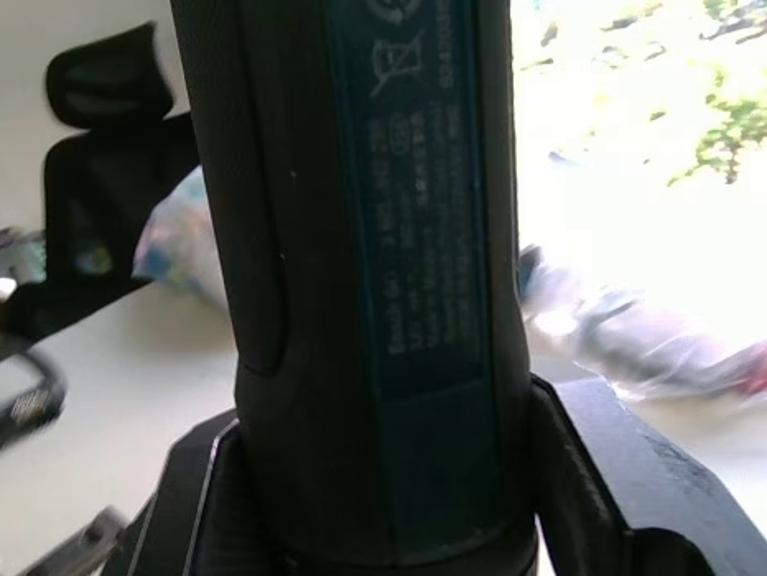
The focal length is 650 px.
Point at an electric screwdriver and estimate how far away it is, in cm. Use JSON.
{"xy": [356, 140], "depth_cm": 5.8}
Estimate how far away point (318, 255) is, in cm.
6.2
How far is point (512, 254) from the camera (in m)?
0.068
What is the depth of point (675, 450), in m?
0.066
